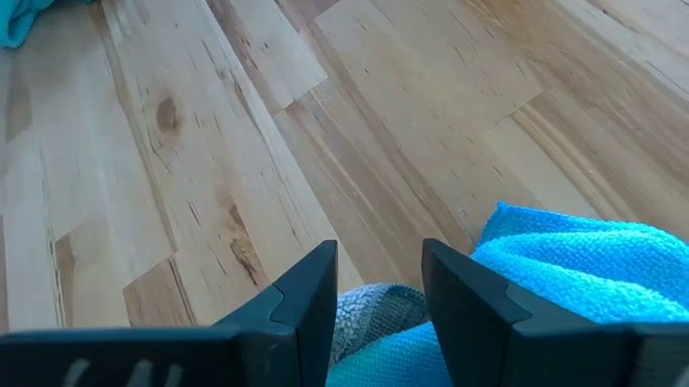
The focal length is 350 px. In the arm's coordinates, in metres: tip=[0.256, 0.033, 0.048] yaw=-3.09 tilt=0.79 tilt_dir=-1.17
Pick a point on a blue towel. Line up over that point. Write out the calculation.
Blue towel: pixel (604, 267)
Where the gripper would land: (415, 278)
Error right in the picture ≈ 0.069 m
Error up in the picture ≈ -0.003 m
Picture right, in the arm's axes = (cos(yaw), sin(yaw)) = (cos(-3.09), sin(-3.09)) = (-0.999, -0.052)
Picture up, in the arm's axes = (-sin(yaw), cos(yaw)) = (0.052, -0.999)
Move = error right * picture right + error up * picture up = 0.069 * (-0.999, -0.052) + (-0.003) * (0.052, -0.999) = (-0.069, -0.001) m
Target = tip + move = (0.256, 0.033) + (-0.069, -0.001) = (0.187, 0.032) m
Length of the move = sqrt((-0.069)^2 + (-0.001)^2) = 0.069 m
Already lined up (within 0.02 m)? 0.069 >= 0.02, so no
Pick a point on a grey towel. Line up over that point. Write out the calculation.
Grey towel: pixel (381, 307)
Where the gripper would land: (415, 278)
Error right in the picture ≈ -0.011 m
Error up in the picture ≈ -0.013 m
Picture right, in the arm's axes = (cos(yaw), sin(yaw)) = (cos(-3.09), sin(-3.09)) = (-0.999, -0.052)
Picture up, in the arm's axes = (-sin(yaw), cos(yaw)) = (0.052, -0.999)
Move = error right * picture right + error up * picture up = -0.011 * (-0.999, -0.052) + (-0.013) * (0.052, -0.999) = (0.010, 0.014) m
Target = tip + move = (0.256, 0.033) + (0.010, 0.014) = (0.266, 0.047) m
Length of the move = sqrt(0.010^2 + 0.014^2) = 0.017 m
Already lined up (within 0.02 m)? 0.017 < 0.02, so yes
